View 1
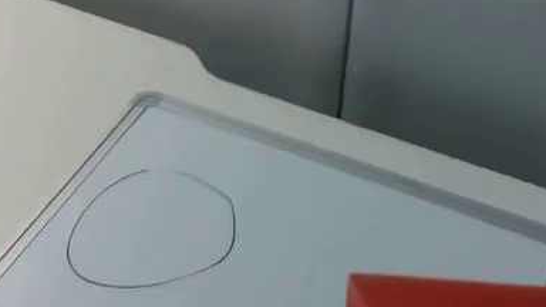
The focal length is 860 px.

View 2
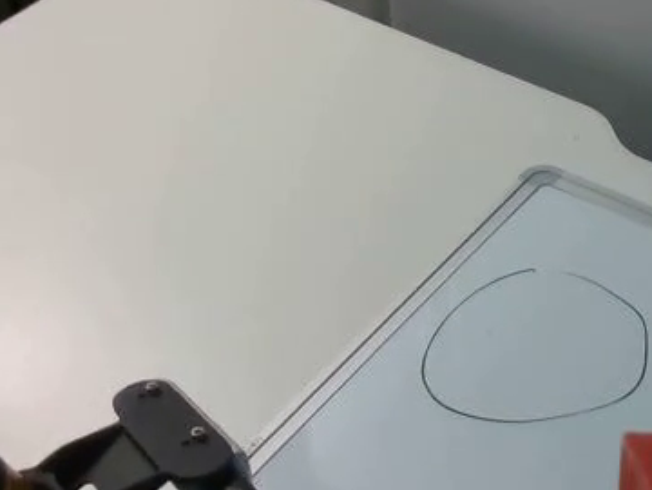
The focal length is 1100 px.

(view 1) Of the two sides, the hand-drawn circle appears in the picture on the left.
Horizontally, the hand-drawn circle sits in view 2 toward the right.
